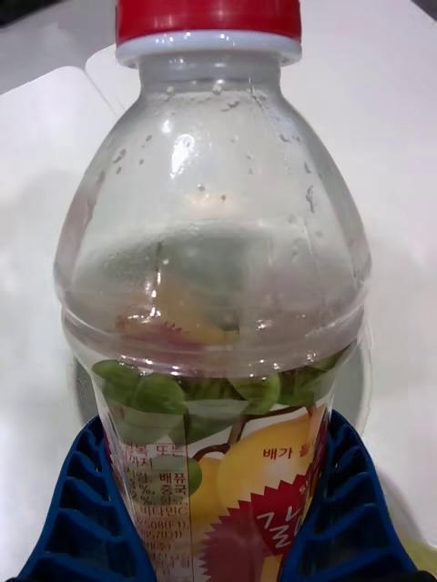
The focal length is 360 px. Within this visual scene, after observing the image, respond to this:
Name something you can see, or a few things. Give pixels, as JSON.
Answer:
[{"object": "plastic bottle", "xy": [214, 301]}]

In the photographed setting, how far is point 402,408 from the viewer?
45.1 cm

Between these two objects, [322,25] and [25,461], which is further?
[322,25]

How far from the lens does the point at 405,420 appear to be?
17.57 inches

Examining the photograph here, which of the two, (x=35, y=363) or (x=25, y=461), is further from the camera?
(x=35, y=363)

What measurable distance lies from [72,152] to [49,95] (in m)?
0.131

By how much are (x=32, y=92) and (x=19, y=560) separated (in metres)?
0.690

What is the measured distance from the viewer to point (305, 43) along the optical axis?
0.657m

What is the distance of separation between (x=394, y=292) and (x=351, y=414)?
18.1cm

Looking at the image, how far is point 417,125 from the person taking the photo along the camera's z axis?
1.944 ft

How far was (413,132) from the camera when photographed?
58.9cm

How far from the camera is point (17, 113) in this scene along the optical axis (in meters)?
0.598

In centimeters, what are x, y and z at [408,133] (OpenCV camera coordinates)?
(32.2, -26.7, 58.8)

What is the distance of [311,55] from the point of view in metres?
0.647

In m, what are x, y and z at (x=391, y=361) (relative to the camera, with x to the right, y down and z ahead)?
(0.233, 0.089, 0.469)

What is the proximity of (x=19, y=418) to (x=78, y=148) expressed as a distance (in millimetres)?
414

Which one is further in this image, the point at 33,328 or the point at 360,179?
the point at 360,179

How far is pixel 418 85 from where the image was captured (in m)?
0.622
